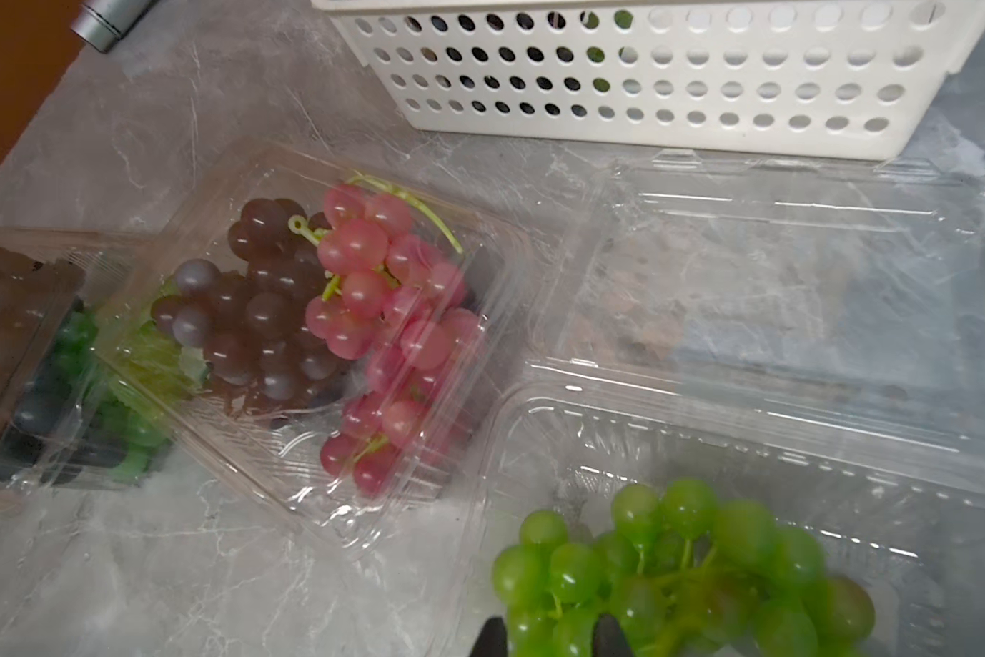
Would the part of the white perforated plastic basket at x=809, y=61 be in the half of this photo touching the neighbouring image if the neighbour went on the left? no
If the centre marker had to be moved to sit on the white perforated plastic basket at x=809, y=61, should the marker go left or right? right
